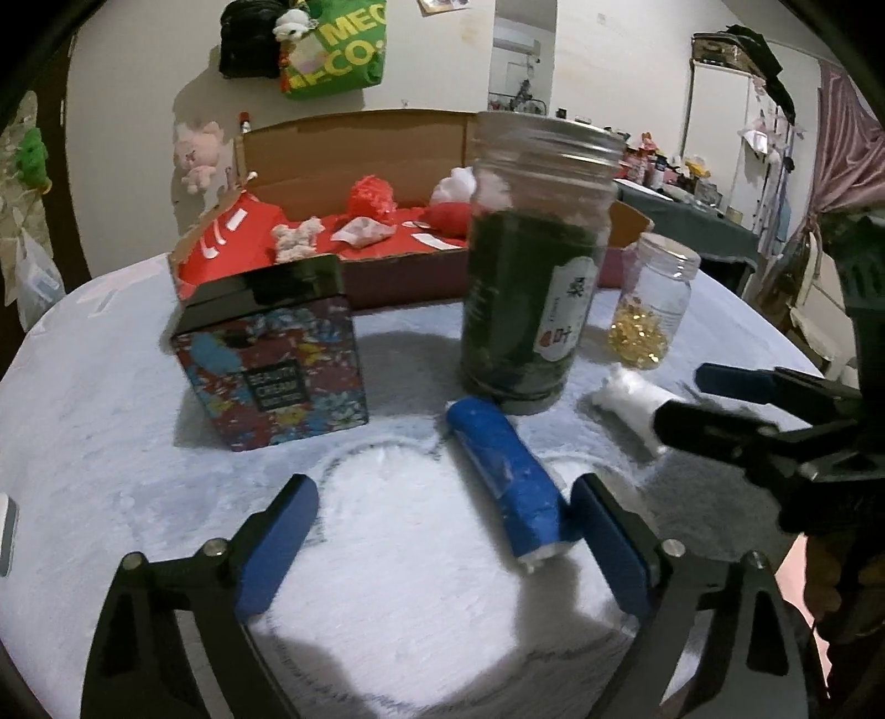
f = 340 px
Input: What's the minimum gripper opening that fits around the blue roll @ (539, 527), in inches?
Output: 0.8 in
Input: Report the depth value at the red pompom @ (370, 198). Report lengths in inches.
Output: 11.4 in
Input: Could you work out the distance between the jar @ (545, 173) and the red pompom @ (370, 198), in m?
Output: 0.254 m
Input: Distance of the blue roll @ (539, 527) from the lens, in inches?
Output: 3.9 in
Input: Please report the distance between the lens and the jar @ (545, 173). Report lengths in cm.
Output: 8.8 cm
